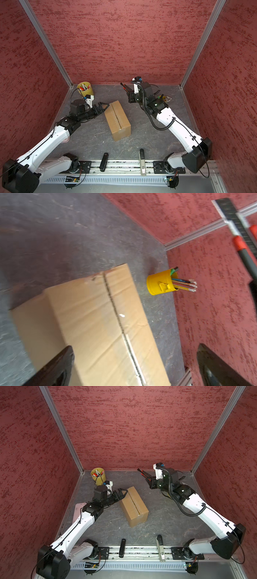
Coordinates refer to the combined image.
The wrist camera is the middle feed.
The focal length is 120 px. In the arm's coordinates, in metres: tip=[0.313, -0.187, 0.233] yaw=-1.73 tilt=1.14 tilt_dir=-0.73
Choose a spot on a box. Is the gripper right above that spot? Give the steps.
Box: pixel (94, 323)
Going straight down, the gripper lands at: (88, 348)
Offset right in the picture ~ 0.003 m
Offset up in the picture ~ 0.023 m
Picture right, in the arm's axes = (cos(yaw), sin(yaw)) = (cos(-1.73), sin(-1.73)) = (-0.159, -0.987)
Picture up, in the arm's axes = (-sin(yaw), cos(yaw)) = (0.987, -0.159)
Move = offset right * picture right + offset up * picture up = 0.003 * (-0.159, -0.987) + 0.023 * (0.987, -0.159) = (0.022, -0.007) m
New position = tip + move = (0.313, -0.187) + (0.022, -0.007) = (0.335, -0.194) m
Distance to move = sqrt(0.022**2 + (-0.007)**2) = 0.023 m
Lined up (within 0.02 m)? 0.023 >= 0.02, so no
